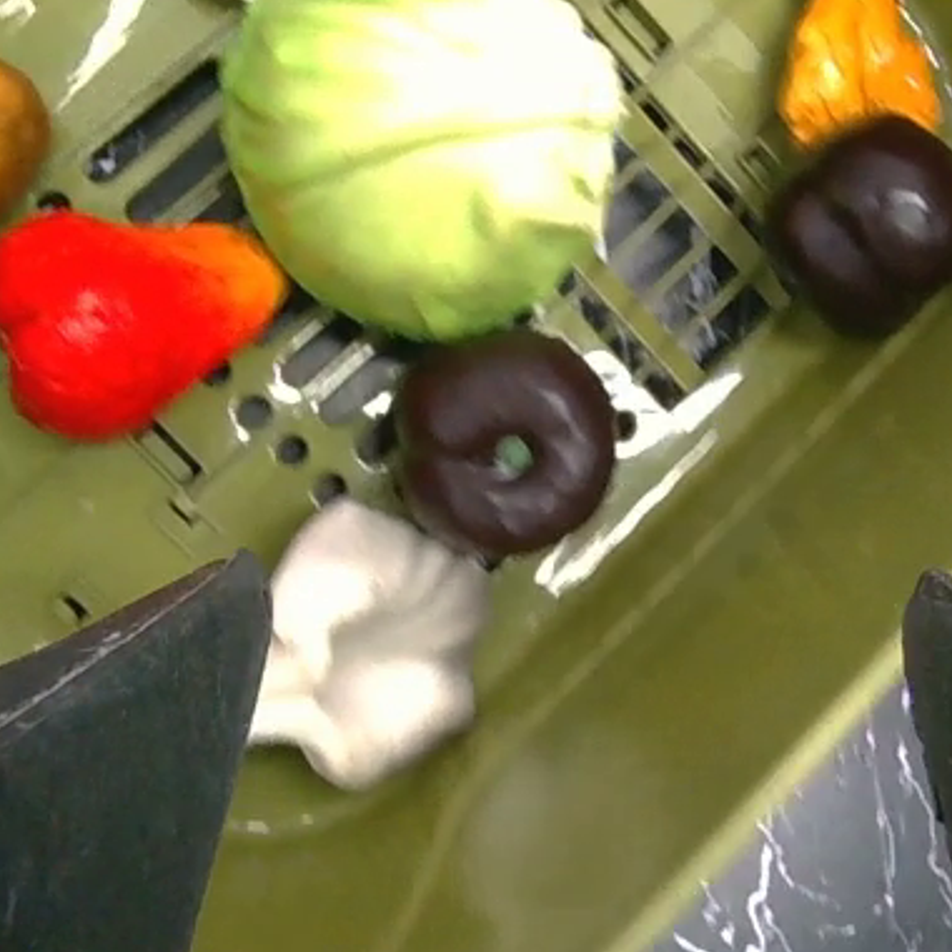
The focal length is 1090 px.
Side to side, the width of the red fruit is about 6.3 centimeters.
Taking depth into account, the pale-green cabbage at <417, 73> and the red fruit at <124, 306> are 9.0 centimeters apart.
The pale-green cabbage lies at roughly 24.0 centimeters from the camera.
